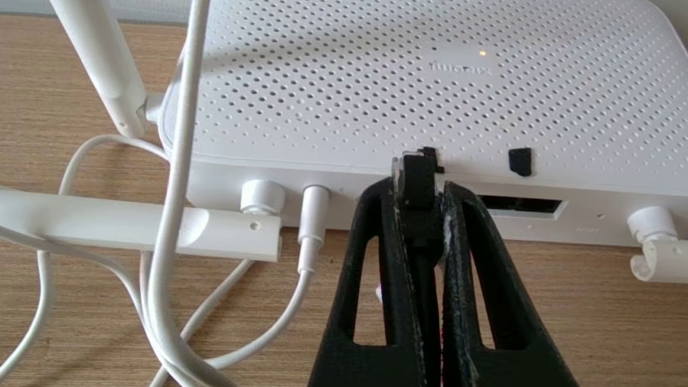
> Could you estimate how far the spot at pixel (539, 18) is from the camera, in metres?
0.206
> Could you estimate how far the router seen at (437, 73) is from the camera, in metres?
0.181
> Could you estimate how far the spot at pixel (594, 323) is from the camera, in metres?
0.158
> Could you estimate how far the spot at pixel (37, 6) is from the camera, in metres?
0.249
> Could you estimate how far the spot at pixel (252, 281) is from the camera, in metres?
0.167
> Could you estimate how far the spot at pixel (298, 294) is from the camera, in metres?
0.139
